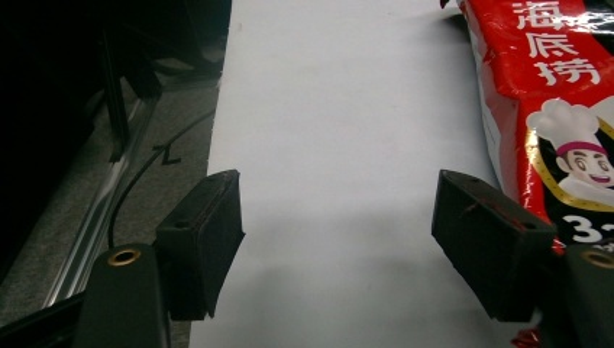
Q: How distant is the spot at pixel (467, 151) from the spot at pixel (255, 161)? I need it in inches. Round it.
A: About 4 in, straight-line.
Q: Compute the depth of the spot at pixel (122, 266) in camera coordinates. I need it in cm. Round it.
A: The spot at pixel (122, 266) sits about 6 cm away.
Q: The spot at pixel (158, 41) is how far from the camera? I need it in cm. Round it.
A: I'd estimate 118 cm.
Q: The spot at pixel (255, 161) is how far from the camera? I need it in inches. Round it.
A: 6 in, roughly.
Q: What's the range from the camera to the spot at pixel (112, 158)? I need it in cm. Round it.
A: Around 108 cm.
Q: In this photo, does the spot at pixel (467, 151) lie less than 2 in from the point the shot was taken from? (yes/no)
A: No.
